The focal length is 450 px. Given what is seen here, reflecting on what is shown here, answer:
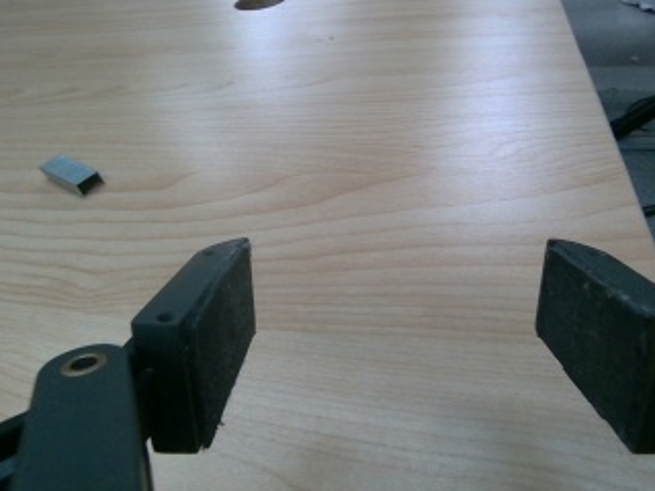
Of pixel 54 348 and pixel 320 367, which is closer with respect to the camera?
pixel 320 367

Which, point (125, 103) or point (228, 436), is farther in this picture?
point (125, 103)

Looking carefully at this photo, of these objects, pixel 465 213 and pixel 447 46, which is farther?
pixel 447 46

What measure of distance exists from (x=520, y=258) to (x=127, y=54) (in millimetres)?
346

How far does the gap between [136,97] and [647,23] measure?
5.962ft

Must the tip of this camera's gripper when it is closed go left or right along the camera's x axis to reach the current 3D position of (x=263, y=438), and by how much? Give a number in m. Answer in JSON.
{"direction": "left", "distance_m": 0.035}

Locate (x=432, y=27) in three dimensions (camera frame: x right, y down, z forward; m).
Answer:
(0.075, -0.154, 0.307)

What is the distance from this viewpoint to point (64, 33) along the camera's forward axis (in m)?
0.43

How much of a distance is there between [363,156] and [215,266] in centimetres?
14.1

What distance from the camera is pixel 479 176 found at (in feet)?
0.62

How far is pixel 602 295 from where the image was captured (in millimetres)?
74

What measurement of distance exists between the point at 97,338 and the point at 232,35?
279 mm

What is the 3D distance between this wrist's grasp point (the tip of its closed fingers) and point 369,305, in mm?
43

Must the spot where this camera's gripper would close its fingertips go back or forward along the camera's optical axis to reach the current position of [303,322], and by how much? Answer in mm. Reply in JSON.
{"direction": "forward", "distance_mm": 41}

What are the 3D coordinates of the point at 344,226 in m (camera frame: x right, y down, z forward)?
(0.007, -0.008, 0.181)

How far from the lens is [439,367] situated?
0.13 meters

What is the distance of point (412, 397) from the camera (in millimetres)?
125

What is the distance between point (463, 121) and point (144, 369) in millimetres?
196

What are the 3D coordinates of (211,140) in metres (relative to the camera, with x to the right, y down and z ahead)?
(-0.062, -0.057, 0.248)

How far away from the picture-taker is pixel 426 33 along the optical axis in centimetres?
30.1

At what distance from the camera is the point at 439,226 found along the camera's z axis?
6.75 inches

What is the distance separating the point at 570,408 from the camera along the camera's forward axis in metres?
0.12

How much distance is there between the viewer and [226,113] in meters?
0.27

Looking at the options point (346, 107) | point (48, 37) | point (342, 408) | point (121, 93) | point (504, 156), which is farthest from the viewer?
point (48, 37)

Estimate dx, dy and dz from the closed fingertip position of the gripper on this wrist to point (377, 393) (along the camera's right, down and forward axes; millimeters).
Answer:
(-3, 37, 17)

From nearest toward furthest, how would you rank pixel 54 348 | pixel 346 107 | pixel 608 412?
pixel 608 412 → pixel 54 348 → pixel 346 107

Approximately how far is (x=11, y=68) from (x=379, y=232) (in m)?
0.37
